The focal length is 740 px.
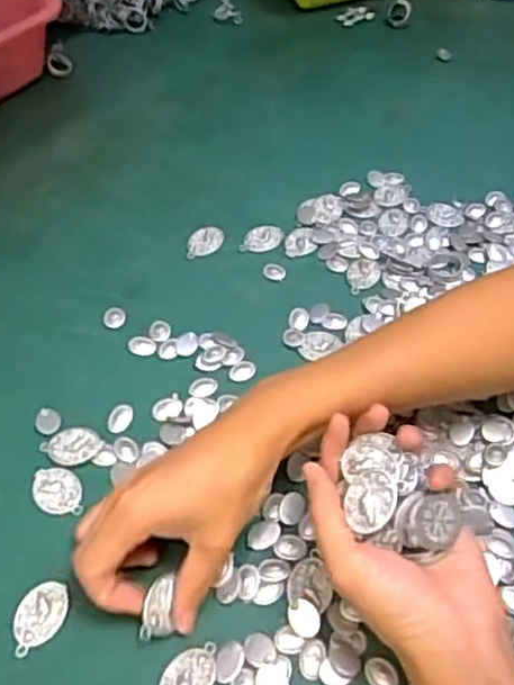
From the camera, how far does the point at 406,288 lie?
1.792 feet

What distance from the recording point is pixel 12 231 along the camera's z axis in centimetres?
58.5

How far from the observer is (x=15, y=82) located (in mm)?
684

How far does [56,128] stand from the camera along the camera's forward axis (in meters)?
0.671

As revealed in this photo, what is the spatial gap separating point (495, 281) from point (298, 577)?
19.8 cm

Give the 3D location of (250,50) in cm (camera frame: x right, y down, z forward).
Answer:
(-0.8, -30.7, 74.9)

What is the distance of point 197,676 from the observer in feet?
1.326

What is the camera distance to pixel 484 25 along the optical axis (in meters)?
0.785

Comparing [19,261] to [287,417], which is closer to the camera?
[287,417]

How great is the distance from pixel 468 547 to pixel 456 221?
0.965ft

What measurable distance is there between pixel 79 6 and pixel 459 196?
1.523 feet

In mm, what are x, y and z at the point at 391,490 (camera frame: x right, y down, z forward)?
(68, 72, 378)

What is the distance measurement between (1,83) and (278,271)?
1.072 ft

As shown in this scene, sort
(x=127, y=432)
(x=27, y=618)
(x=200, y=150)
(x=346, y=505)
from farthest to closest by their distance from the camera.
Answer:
(x=200, y=150)
(x=127, y=432)
(x=27, y=618)
(x=346, y=505)

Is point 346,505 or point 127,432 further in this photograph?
point 127,432

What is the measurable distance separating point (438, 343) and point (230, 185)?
0.289 meters

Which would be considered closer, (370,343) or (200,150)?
(370,343)

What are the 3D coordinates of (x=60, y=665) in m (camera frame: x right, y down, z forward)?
(-0.098, 0.161, 0.414)

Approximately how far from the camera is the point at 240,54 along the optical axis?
74.2 cm

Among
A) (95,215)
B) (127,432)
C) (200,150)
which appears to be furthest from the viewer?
(200,150)

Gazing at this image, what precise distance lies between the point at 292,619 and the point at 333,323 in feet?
0.662

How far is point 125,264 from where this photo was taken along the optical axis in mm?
569

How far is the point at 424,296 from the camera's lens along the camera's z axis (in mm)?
526
